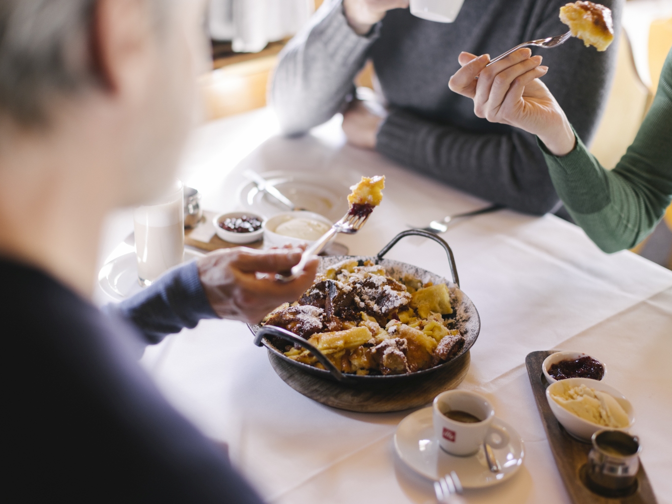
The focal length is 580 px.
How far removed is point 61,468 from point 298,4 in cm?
326

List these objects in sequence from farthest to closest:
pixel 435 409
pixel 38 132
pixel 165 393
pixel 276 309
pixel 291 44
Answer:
pixel 291 44 > pixel 276 309 > pixel 435 409 > pixel 165 393 > pixel 38 132

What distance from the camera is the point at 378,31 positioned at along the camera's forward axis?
1758 millimetres

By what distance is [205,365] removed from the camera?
102cm

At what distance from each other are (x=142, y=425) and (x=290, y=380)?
0.49 m

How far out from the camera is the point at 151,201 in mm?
582

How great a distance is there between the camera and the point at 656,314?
47.3 inches

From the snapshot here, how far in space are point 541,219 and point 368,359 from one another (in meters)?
0.86

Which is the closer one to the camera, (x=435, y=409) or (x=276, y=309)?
(x=435, y=409)

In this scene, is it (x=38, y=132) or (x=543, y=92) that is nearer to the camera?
(x=38, y=132)

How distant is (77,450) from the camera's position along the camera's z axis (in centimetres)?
45

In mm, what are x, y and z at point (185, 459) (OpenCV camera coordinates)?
(-129, 178, 502)

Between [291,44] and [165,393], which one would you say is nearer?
[165,393]

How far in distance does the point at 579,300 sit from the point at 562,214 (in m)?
0.85

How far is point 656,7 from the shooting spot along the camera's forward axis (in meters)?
4.40

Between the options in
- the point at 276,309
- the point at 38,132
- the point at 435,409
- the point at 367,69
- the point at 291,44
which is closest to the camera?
the point at 38,132

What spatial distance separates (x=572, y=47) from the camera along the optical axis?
1.47 meters

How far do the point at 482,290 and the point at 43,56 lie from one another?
40.4 inches

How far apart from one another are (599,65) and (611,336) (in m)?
0.74

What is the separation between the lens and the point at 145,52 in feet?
1.60

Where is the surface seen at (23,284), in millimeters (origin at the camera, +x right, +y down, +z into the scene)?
(-241, 25, 453)

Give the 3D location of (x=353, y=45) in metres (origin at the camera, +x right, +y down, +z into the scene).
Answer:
(0.05, -0.62, 1.76)

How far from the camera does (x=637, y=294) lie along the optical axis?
126 centimetres
